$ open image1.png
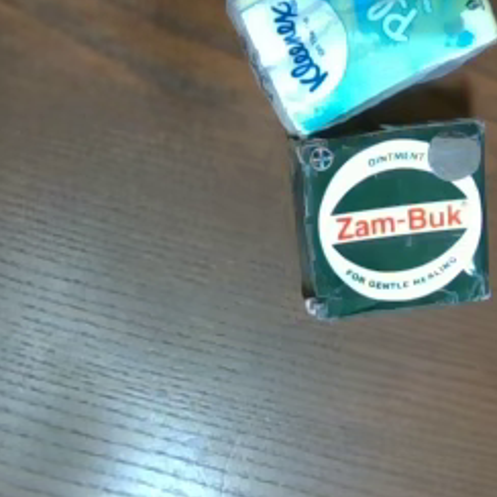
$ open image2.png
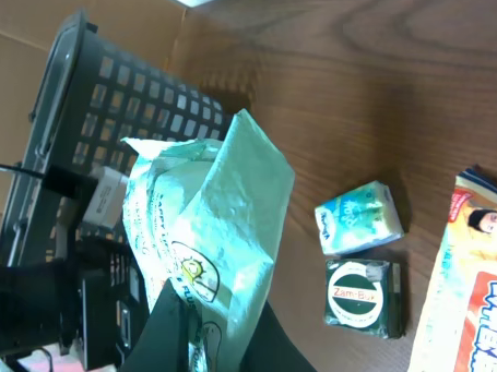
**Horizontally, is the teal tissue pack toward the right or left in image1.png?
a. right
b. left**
a.

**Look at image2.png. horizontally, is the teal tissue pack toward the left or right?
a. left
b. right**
b.

